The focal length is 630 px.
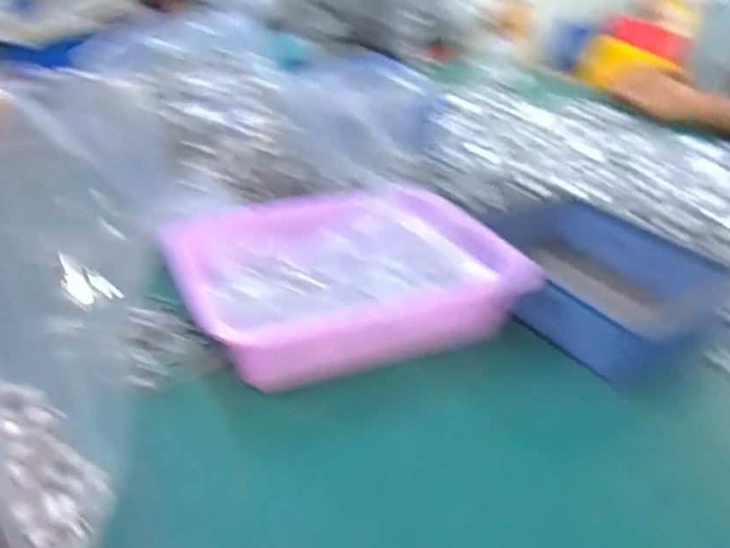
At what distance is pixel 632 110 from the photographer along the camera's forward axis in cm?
122.3

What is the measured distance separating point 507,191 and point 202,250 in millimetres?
475

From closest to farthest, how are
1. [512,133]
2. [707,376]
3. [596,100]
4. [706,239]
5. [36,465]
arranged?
[36,465] → [707,376] → [706,239] → [512,133] → [596,100]

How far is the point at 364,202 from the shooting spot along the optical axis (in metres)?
0.69

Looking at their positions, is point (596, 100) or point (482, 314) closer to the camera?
point (482, 314)

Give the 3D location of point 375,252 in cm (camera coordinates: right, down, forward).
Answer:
(1.0, -2.2, 64.6)

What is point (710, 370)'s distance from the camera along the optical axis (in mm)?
585

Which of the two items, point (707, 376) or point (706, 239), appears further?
point (706, 239)

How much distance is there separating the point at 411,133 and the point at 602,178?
0.32 metres

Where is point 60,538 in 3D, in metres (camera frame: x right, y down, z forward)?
(-0.157, 0.136, 0.320)

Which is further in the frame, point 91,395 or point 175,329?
point 175,329

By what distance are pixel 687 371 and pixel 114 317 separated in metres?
0.54

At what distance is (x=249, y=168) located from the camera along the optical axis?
29.47 inches

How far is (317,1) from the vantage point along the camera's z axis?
5.596 ft

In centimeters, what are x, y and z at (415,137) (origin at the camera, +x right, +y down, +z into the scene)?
(8.4, -23.0, 107.9)

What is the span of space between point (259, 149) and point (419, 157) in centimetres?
32.7

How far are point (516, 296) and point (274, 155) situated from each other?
1.165ft

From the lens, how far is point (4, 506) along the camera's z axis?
1.013 feet

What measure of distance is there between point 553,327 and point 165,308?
373 millimetres

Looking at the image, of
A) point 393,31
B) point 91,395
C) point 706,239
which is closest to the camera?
point 91,395

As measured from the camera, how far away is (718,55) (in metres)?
1.22

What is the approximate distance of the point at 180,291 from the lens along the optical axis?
592 millimetres

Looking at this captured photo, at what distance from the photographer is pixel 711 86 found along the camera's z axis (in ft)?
4.11
